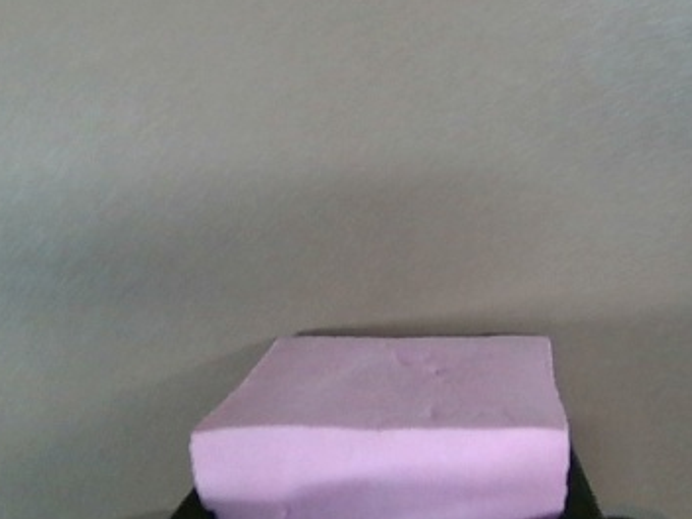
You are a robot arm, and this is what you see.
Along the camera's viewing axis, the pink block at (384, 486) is 12.1 centimeters out.
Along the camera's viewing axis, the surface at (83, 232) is 19.2 centimeters out.
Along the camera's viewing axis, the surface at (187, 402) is 19.5 centimeters out.
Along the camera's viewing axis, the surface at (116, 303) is 19.4 centimeters out.
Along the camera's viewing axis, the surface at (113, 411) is 19.8 centimeters out.
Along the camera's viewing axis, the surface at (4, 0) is 18.6 centimeters out.
